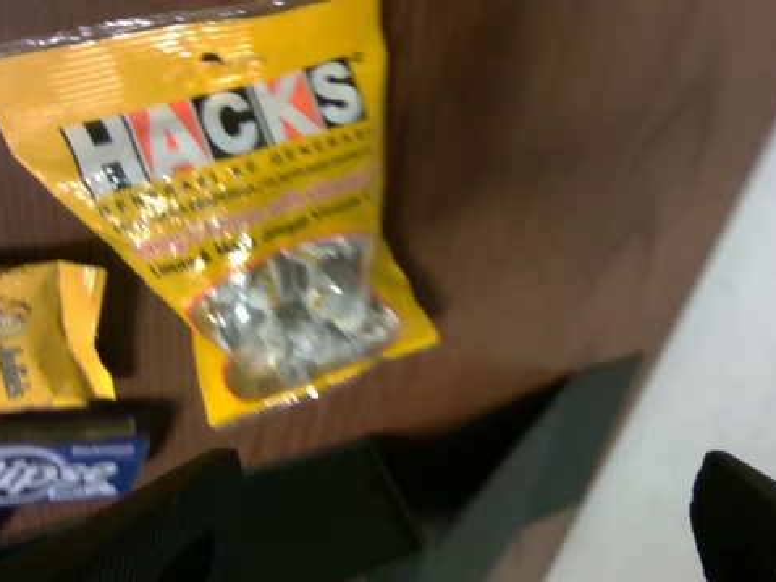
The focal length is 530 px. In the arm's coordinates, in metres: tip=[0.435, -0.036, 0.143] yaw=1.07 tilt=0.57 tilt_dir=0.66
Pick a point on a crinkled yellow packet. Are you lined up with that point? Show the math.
Crinkled yellow packet: at (25, 309)
Spot straight below the gripper: (278, 193)
Gap right in the picture ~ -0.085 m
Gap up in the picture ~ -0.027 m
Picture right, in the arm's axes = (cos(yaw), sin(yaw)) = (cos(1.07), sin(1.07)) = (0.480, 0.877)
Picture up, in the arm's axes = (-sin(yaw), cos(yaw)) = (-0.877, 0.480)
Move = gap right * picture right + gap up * picture up = -0.085 * (0.480, 0.877) + (-0.027) * (-0.877, 0.480) = (-0.017, -0.088) m
New position = tip + move = (0.435, -0.036) + (-0.017, -0.088) = (0.418, -0.124) m
Distance to move = sqrt((-0.017)**2 + (-0.088)**2) = 0.090 m
Lined up (within 0.02 m)? 0.090 >= 0.02, so no
